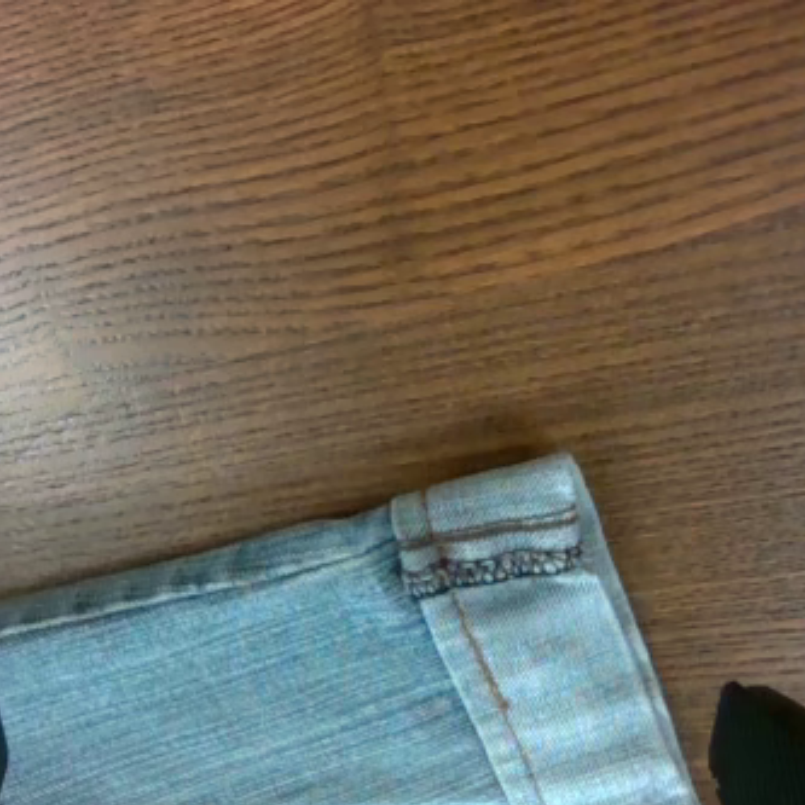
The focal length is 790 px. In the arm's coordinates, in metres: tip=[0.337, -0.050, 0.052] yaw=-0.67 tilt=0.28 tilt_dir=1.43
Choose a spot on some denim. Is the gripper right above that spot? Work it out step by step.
Denim: at (351, 692)
Where the gripper would land: (417, 559)
Gap right in the picture ≈ -0.015 m
Gap up in the picture ≈ -0.033 m
Picture right, in the arm's axes = (cos(yaw), sin(yaw)) = (cos(-0.67), sin(-0.67)) = (0.784, -0.621)
Picture up, in the arm's axes = (-sin(yaw), cos(yaw)) = (0.621, 0.784)
Move = gap right · picture right + gap up · picture up = -0.015 · (0.784, -0.621) + (-0.033) · (0.621, 0.784) = (-0.032, -0.017) m
Goal = tip + move = (0.337, -0.050) + (-0.032, -0.017) = (0.305, -0.067) m
Distance to move = √((-0.032)² + (-0.017)²) = 0.036 m
Lined up (within 0.02 m)? 0.036 ≥ 0.02, so no
